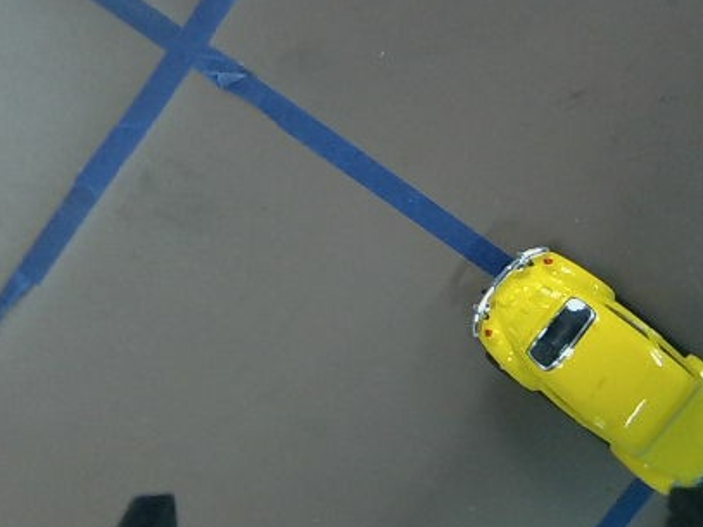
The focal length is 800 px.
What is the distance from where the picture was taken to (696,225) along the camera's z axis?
27.4cm

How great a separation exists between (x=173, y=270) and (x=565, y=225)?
0.13 m

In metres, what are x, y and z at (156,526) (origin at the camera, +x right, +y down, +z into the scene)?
(-0.032, 0.043, 0.135)

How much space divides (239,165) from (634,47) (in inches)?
5.28

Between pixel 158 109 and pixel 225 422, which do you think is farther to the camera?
pixel 225 422

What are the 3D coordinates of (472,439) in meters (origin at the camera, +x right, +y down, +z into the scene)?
(0.043, 0.062, 0.289)

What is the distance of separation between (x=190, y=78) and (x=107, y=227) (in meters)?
0.06

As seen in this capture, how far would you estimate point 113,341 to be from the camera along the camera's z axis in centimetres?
27.2

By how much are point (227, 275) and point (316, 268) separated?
0.03 metres

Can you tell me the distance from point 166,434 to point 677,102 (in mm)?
206

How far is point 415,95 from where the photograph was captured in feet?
0.84

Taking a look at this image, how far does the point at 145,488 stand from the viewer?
28.6 cm

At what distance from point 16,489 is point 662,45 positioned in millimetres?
264

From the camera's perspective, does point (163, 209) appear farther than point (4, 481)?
No

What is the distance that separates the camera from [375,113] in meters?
0.26

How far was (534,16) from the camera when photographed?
0.830 ft

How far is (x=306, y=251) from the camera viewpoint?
268 millimetres

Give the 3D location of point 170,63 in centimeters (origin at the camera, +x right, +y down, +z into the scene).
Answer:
(-5.7, -6.3, 25.0)

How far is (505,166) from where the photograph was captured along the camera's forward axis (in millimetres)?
265

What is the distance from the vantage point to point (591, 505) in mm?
299
